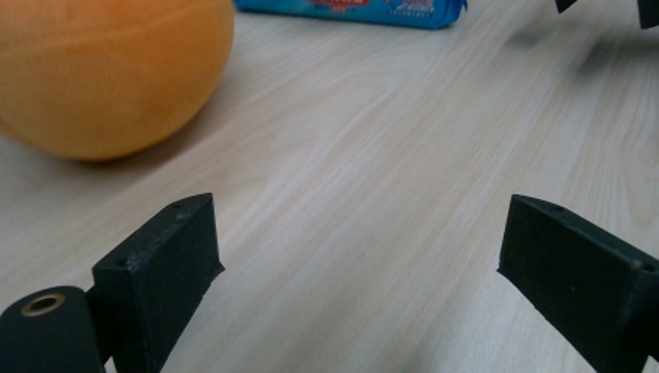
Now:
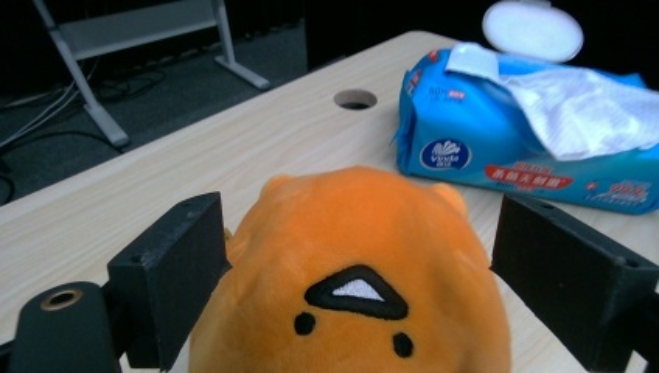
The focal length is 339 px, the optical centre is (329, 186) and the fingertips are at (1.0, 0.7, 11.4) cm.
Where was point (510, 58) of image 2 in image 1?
out of view
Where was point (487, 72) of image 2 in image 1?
out of view
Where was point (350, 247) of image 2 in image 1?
out of view
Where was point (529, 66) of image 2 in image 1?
out of view
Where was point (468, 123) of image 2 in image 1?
out of view
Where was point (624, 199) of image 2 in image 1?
[418, 10]
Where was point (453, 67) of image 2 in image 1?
out of view
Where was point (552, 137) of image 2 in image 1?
out of view
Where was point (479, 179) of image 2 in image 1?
[300, 3]
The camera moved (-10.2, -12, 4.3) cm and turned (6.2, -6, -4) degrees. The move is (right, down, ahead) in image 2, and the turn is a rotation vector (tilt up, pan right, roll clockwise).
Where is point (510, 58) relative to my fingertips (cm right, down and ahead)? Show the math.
In image 1: out of view, so can't triangulate
Depth by eye ≈ 28.7 cm
Right of the camera ≈ 15.5 cm
Down from the camera ≈ -11.0 cm
From the fingertips = (right, down, depth) − fingertips = (15.5, -11.0, 28.7) − (1.0, 0.7, 11.4) = (14.5, -11.7, 17.3) cm
Would closing now pinch that exact spot? no
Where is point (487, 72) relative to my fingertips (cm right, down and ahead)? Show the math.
In image 1: out of view, so can't triangulate
Depth by eye ≈ 25.8 cm
Right of the camera = (x − centre x) × depth ÷ focal length = (487 − 329) × 25.8 ÷ 339 = 12.0 cm
Down from the camera = (y − centre y) × depth ÷ focal length = (72 − 186) × 25.8 ÷ 339 = -8.7 cm
From the fingertips = (right, down, depth) − fingertips = (12.0, -8.7, 25.8) − (1.0, 0.7, 11.4) = (11.0, -9.4, 14.4) cm
Would closing now pinch that exact spot? no
